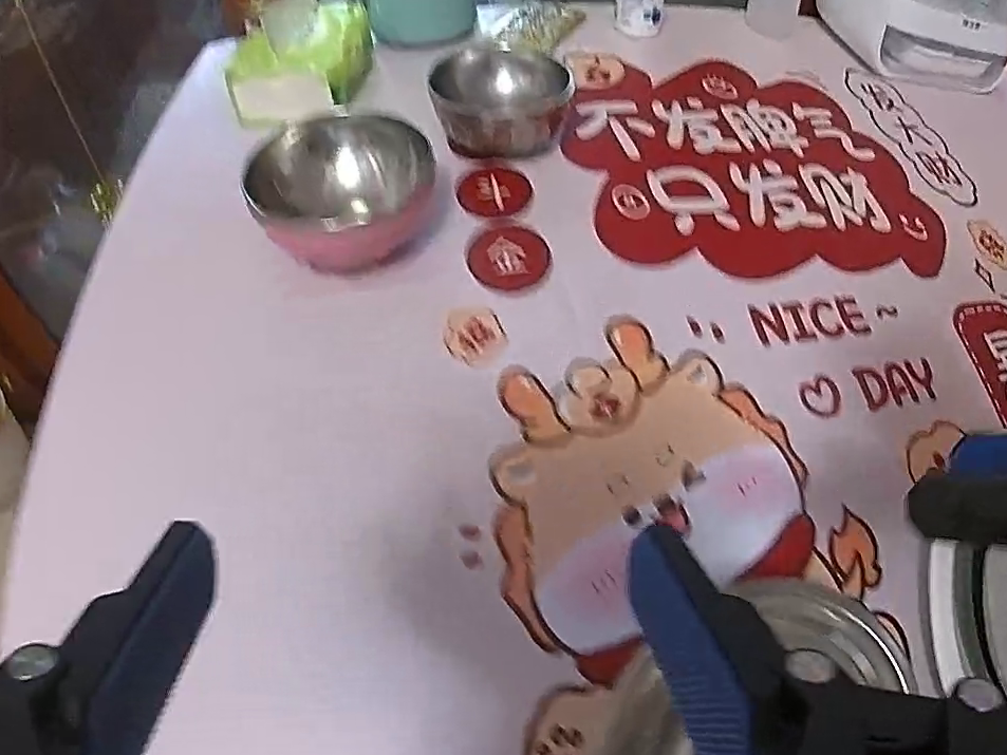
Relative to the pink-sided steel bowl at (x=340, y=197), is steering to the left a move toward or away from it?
toward

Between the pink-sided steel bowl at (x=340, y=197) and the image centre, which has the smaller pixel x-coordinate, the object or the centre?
the object

